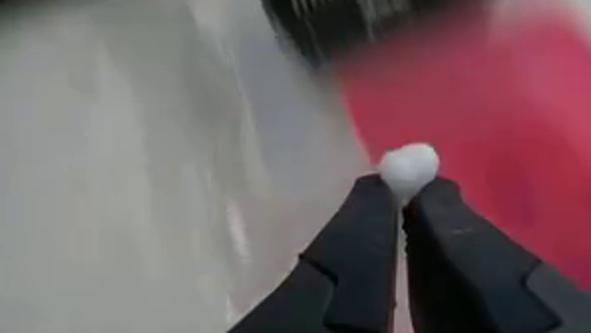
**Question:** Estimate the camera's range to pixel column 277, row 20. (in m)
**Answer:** The camera is 0.406 metres from pixel column 277, row 20.

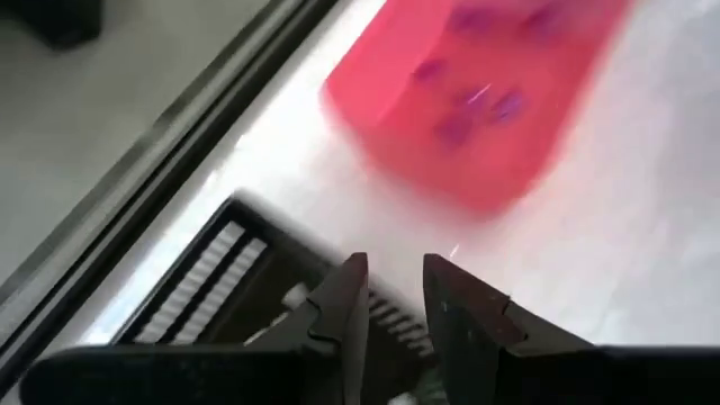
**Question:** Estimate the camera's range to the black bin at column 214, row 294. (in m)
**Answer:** The camera is 0.219 metres from the black bin at column 214, row 294.

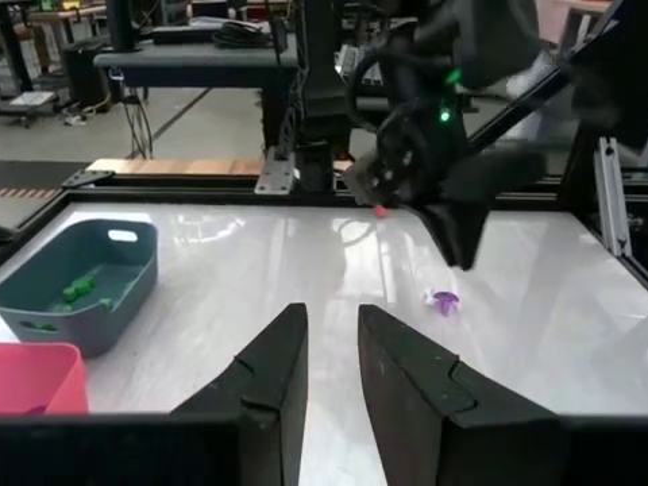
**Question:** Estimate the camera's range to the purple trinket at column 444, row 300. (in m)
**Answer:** The camera is 0.447 metres from the purple trinket at column 444, row 300.

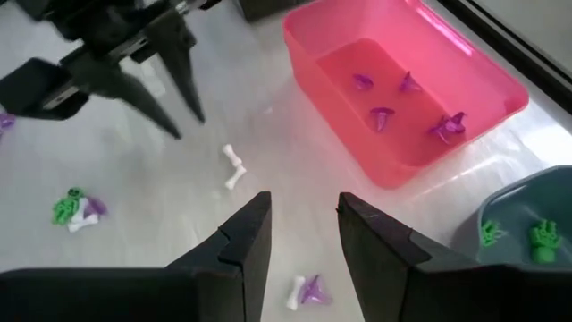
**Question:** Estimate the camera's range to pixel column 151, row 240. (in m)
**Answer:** The camera is 0.248 metres from pixel column 151, row 240.

